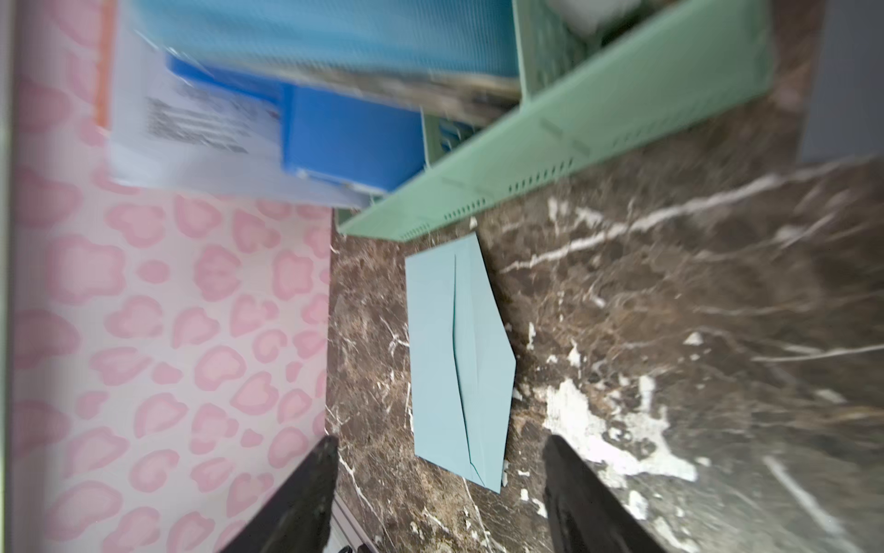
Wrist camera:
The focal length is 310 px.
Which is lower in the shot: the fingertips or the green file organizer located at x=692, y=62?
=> In the shot, the fingertips appear lower than the green file organizer located at x=692, y=62.
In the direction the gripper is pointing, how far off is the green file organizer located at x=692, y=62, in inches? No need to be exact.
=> 4in ahead.
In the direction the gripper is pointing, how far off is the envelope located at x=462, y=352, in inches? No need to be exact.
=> 7in ahead.
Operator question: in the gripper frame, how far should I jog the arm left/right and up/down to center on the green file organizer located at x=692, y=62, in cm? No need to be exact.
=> Go 11cm right and 11cm up.
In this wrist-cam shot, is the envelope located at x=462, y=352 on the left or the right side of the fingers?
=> Right, judging by the image.
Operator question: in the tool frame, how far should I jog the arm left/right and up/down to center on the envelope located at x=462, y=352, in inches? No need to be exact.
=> It's 1in right and 4in down.
